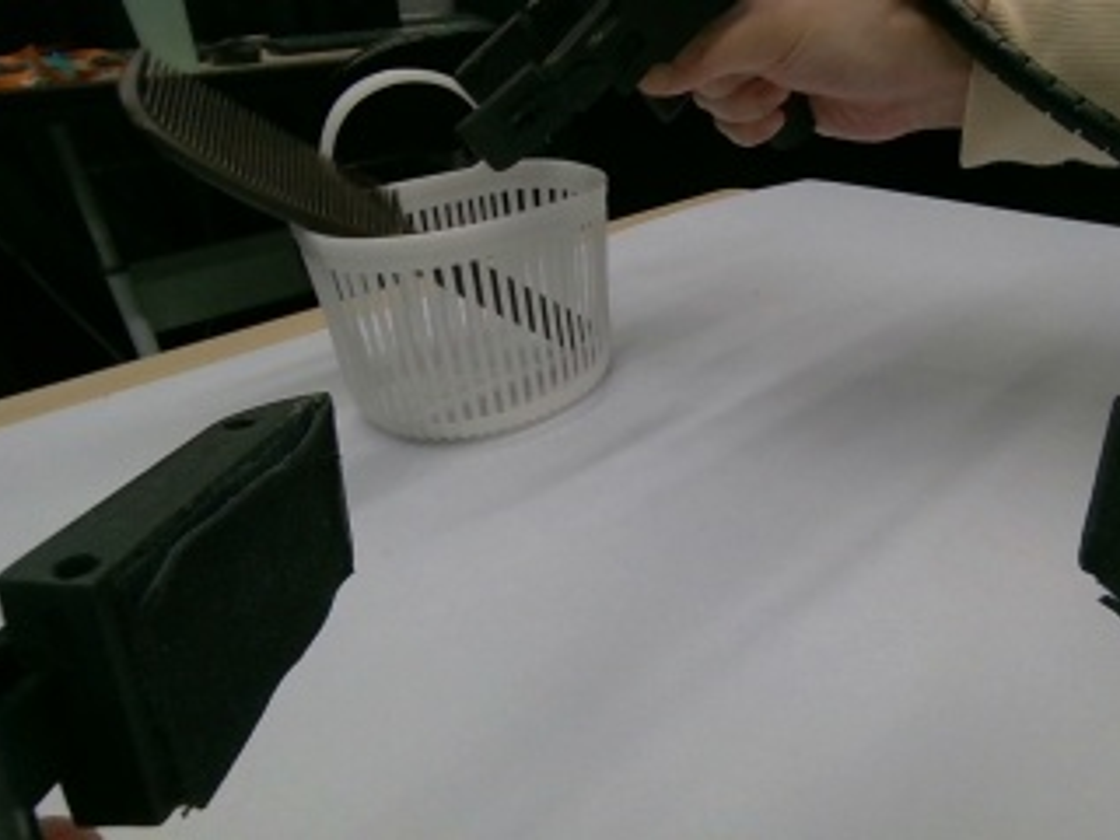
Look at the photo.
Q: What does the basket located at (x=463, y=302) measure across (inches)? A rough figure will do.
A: 5 in
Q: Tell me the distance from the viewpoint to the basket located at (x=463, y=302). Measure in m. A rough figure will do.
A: 0.30 m
